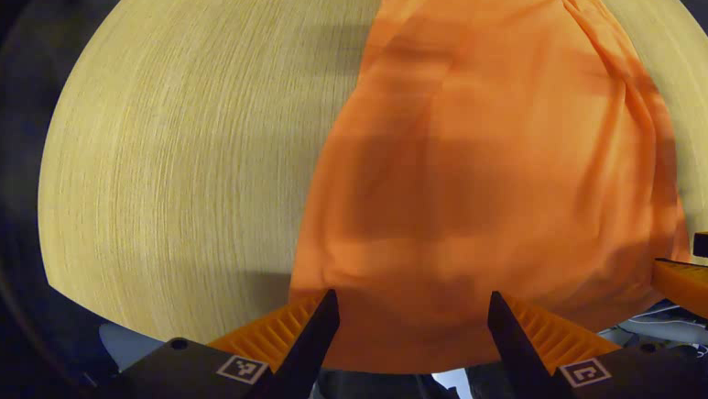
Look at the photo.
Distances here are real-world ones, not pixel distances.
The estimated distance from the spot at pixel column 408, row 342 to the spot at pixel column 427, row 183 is 10.9 cm.
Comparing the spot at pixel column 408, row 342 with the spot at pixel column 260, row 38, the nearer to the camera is the spot at pixel column 408, row 342.
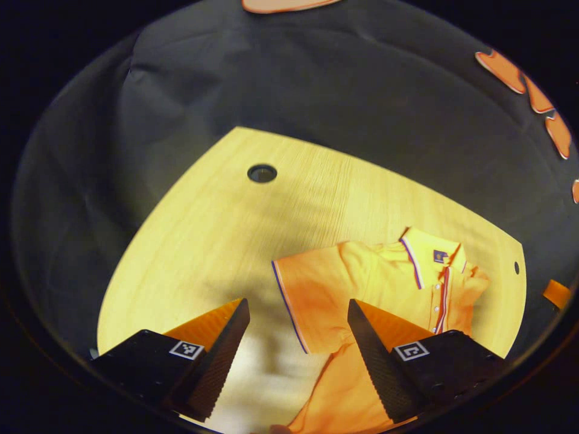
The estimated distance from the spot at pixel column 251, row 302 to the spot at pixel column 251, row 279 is 3.5 cm.
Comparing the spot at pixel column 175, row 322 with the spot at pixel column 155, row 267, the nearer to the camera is the spot at pixel column 175, row 322.
